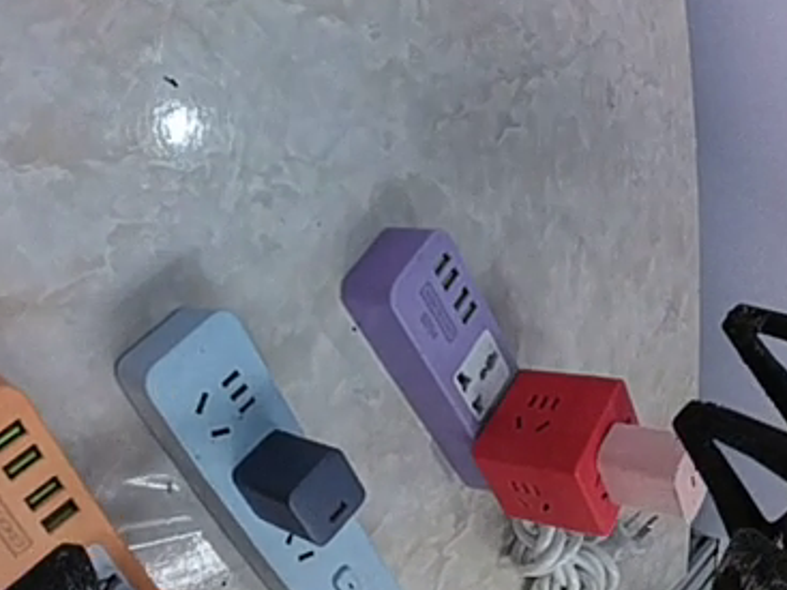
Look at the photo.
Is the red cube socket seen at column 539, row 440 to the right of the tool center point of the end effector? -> yes
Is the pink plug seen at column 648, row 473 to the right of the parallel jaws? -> yes
